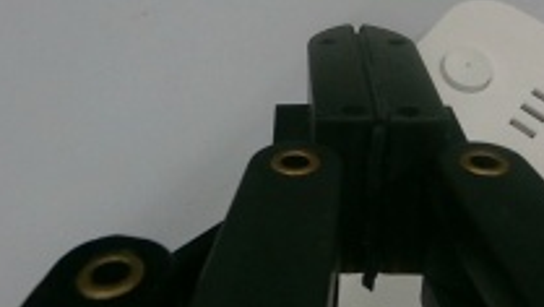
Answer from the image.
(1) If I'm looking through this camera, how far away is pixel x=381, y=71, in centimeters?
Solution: I'd estimate 9.6 centimeters.
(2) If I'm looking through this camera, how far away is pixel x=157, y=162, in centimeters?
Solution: I'd estimate 18.7 centimeters.
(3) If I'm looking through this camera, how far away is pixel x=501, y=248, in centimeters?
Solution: I'd estimate 6.1 centimeters.
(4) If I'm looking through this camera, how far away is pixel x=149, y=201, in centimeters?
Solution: I'd estimate 18.1 centimeters.
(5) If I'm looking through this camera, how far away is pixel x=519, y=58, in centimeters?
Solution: I'd estimate 16.1 centimeters.
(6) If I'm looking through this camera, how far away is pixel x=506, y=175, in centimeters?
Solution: I'd estimate 7.3 centimeters.
